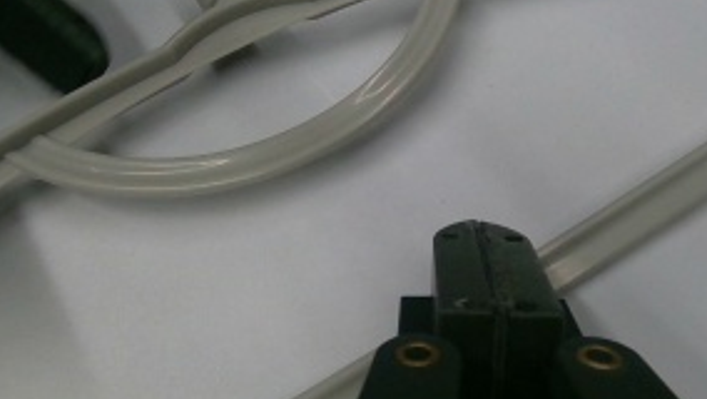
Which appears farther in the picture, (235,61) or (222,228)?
(235,61)

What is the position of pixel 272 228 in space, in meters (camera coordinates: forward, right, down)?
(0.131, -0.019, 0.007)

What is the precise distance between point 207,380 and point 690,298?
10.5 cm

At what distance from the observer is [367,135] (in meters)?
0.141

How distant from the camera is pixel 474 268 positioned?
80 millimetres

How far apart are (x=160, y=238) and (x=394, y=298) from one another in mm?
57

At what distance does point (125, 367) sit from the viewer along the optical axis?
11.9 cm

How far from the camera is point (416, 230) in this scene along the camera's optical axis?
126 mm

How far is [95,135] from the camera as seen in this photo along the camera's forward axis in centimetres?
14.4

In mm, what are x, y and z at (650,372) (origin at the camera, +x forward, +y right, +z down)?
(59, 35, 20)

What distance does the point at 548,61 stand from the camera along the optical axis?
0.486 ft

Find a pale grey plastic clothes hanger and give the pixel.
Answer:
(270, 145)

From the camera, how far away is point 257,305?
12.2 cm

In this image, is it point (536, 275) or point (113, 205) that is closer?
point (536, 275)

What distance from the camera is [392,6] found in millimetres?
162

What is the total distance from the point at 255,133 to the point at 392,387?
0.098 metres

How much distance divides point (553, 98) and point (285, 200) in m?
0.075
